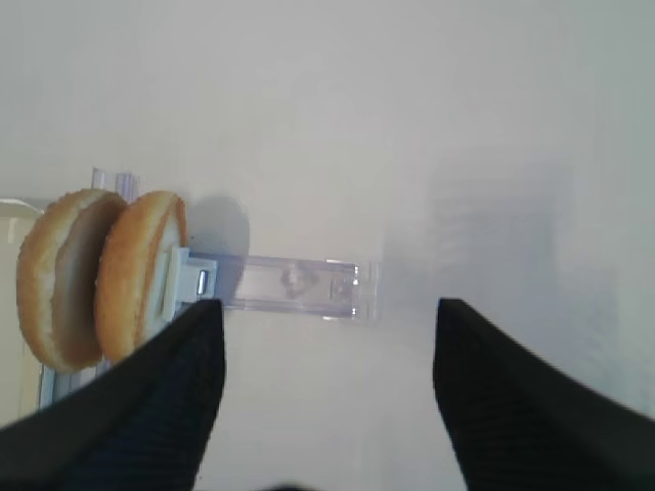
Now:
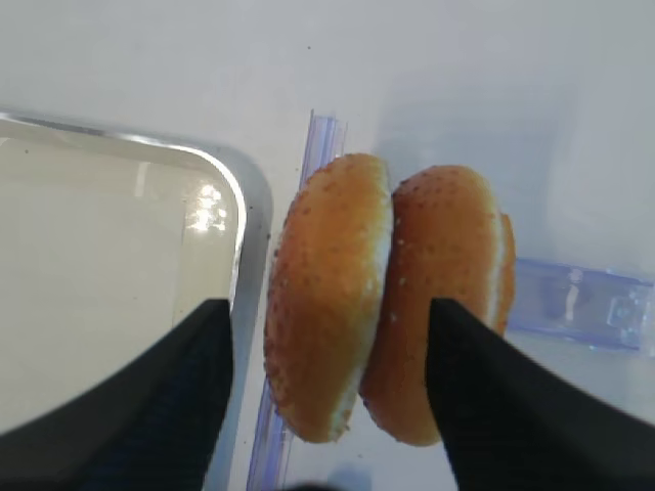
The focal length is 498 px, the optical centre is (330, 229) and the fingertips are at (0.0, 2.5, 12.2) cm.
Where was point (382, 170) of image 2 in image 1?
[89, 195]
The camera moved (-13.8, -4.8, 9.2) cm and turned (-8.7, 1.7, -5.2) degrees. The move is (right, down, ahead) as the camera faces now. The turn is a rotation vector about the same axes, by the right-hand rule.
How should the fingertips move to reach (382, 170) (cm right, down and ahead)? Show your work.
Match in image 1: (89, 195)
Lens distortion: small
With the camera's turn undone = (89, 195) rotated by (8.7, -1.7, 5.2) degrees = (72, 93)
Parallax in x = 72 - 382 = -310 px
Pixels from centre = 72 - 330 = -258 px
Depth = (focal length × move right - pixels from centre × move ahead) / parallax = (498 × (-13.8) - (-258) × 9.2) / (-310) = (-6872.4 - (-2373.6)) / (-310) = -4498.8 / (-310) = 14.5 cm
Right of the camera = (x - centre x) × depth / focal length = (382 - 330) × 14.5 / 498 = 1.5 cm
Down from the camera = (y - centre y) × depth / focal length = (170 - 229) × 14.5 / 498 = -1.7 cm
Offset = (right, down, depth) - fingertips = (1.5, -1.7, 14.5) - (0.0, 2.5, 12.2) = (1.5, -4.2, 2.3) cm
Would the fingertips close on that exact spot? no
